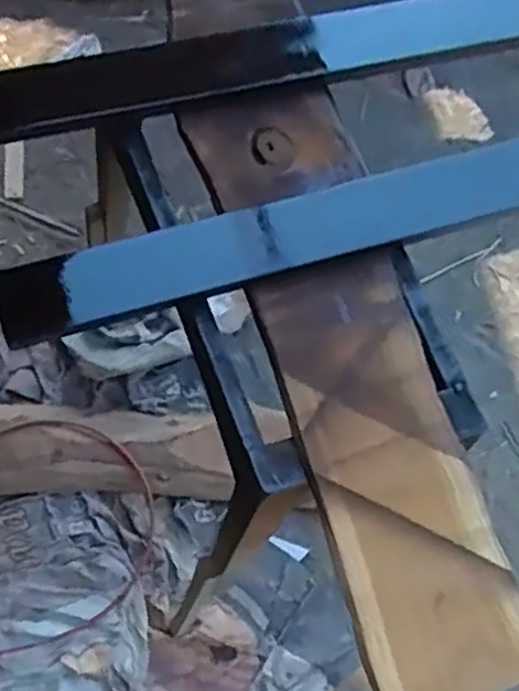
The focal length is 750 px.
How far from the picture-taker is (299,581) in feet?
4.465

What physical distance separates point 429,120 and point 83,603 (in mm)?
1304

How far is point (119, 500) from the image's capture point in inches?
54.23

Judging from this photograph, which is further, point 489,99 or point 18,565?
point 489,99

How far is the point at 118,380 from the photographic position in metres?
1.457

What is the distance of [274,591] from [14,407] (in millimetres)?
605

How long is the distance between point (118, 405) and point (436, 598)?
90.2 cm

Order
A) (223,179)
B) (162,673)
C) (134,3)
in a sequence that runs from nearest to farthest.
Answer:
(223,179) → (162,673) → (134,3)

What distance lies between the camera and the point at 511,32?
3.191 feet

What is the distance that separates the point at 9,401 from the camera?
4.691 feet

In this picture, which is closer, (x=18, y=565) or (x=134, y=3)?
(x=18, y=565)

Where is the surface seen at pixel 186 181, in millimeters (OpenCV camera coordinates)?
(-166, -360, 1727)

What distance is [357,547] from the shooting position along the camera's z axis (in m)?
0.684

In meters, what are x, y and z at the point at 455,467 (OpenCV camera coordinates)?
(0.186, 0.119, 0.730)

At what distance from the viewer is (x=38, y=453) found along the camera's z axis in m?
1.363

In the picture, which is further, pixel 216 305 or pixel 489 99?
pixel 489 99

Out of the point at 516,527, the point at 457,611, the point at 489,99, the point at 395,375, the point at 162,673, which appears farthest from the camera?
the point at 489,99

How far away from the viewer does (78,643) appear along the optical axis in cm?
127.5

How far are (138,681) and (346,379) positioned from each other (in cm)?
81.6

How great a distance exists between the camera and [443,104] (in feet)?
5.984

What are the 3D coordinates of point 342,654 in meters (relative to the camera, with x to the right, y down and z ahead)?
(0.148, 0.553, 1.313)

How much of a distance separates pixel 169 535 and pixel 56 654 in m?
0.291

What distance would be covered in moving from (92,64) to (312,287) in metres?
0.341
